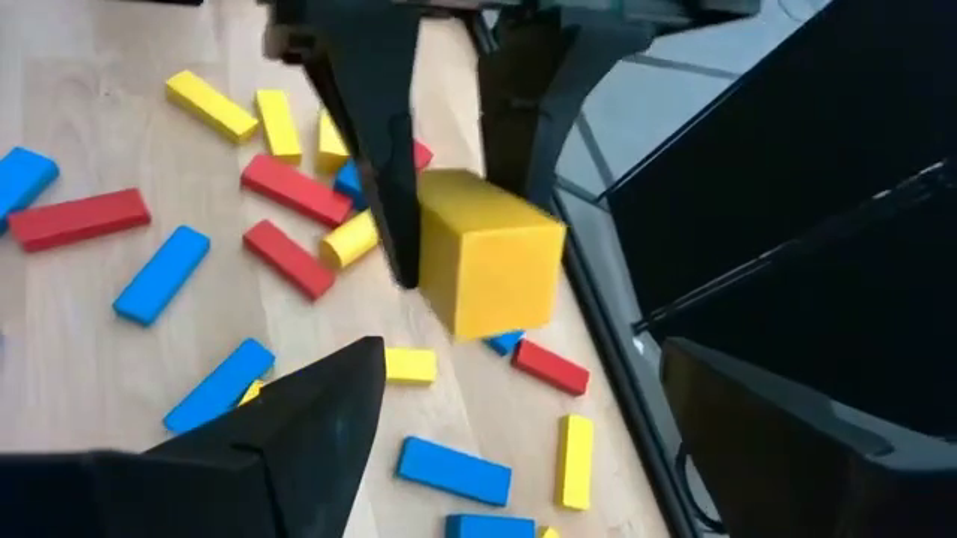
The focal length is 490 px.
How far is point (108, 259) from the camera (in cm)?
34.6
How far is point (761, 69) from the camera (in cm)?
133.4
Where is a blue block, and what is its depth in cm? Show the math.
Position in the image: (154, 286)
Opposite edges: (128, 318), (197, 232)
Size in the image = sqrt((197 - 128)^2 + (318 - 232)^2) = 110 px
Real size ≈ 7.7 cm
Distance from the camera = focal length * real size / size in the image = 490 * 7.7 / 110 = 34.3 cm
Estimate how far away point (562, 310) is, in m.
0.50
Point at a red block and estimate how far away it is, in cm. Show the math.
Position in the image: (48, 226)
Opposite edges: (75, 200), (83, 238)
Size in the image = sqrt((83 - 75)^2 + (238 - 200)^2) = 39 px
Real size ≈ 2.8 cm
Distance from the camera = focal length * real size / size in the image = 490 * 2.8 / 39 = 35.2 cm
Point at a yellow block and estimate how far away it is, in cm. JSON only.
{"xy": [494, 241], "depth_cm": 11.7}
